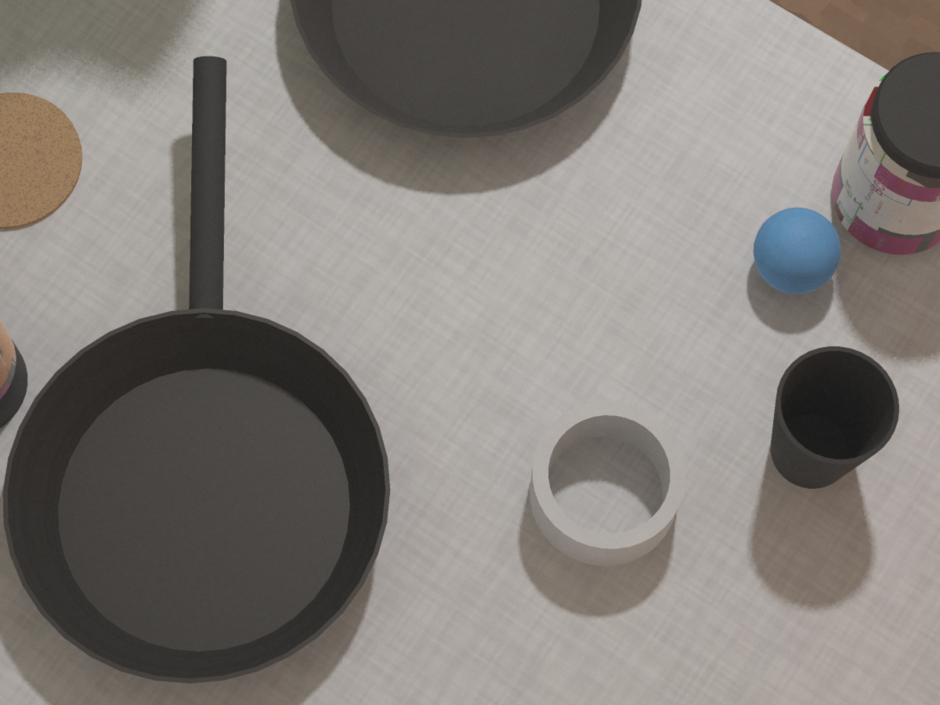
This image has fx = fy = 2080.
<question>Give the depth of pixel [21, 446] relative to the camera. Give it in m. Format: JSON</question>
<answer>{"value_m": 1.30}</answer>
<question>What distance separates the pan at [197, 474] from the camera? Give it in m. Format: JSON</question>
<answer>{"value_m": 1.34}</answer>
<question>Depth to the cup at [831, 415], please. Give it in m. Format: JSON</question>
<answer>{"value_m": 1.35}</answer>
<question>Report the point-to-point distance between the pan at [197, 474] and the ball at [797, 251]. Give it in m. Format: JSON</question>
<answer>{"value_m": 0.41}</answer>
<question>From where this photo was taken, how far away is the ball at [797, 251]? Give it in m. Format: JSON</question>
<answer>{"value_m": 1.34}</answer>
<question>What's the depth to pixel [243, 663]? Give it in m. Format: JSON</question>
<answer>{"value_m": 1.27}</answer>
<question>What distance is pixel [779, 26] from the camera at? Give it in m. Format: JSON</question>
<answer>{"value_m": 1.45}</answer>
